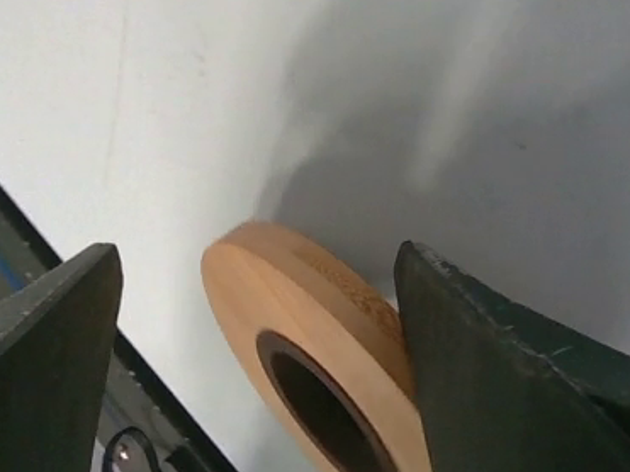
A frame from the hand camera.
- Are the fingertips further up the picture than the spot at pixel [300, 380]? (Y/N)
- Y
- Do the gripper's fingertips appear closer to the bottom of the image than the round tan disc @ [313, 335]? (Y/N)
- N
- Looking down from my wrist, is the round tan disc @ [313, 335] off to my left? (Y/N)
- N
